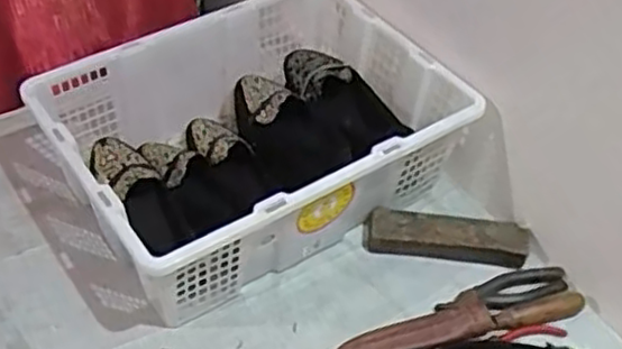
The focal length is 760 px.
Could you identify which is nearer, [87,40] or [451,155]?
[451,155]

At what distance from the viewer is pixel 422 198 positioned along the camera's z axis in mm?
1080

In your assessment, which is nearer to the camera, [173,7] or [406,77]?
[406,77]

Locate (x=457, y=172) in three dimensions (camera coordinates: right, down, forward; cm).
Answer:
(20.1, -0.2, 108.1)

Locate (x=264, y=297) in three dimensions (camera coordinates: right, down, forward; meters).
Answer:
(-0.059, 0.155, 0.945)

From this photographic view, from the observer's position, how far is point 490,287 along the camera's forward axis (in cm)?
96.7

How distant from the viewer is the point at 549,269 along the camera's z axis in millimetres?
984

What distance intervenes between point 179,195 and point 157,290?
163 mm

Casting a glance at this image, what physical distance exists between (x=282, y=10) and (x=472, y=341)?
1.813 ft

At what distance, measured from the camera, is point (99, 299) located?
929 mm

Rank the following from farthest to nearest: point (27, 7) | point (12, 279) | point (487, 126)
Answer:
point (27, 7) > point (487, 126) > point (12, 279)

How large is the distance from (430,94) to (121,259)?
0.46m

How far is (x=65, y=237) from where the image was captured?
98.4 centimetres

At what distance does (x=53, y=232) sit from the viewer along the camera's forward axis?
99.4 centimetres

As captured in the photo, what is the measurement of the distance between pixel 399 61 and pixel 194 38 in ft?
0.96

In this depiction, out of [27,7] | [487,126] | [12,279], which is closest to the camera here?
[12,279]

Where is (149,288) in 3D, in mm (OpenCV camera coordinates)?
(-194, 137, 896)

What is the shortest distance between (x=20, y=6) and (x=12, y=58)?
133 millimetres

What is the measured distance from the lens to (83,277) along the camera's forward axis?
0.94 meters

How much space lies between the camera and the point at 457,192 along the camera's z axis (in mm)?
1085

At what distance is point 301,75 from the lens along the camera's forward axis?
3.651 feet

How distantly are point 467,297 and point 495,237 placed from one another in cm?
9.3

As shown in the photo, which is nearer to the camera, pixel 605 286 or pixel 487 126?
pixel 605 286
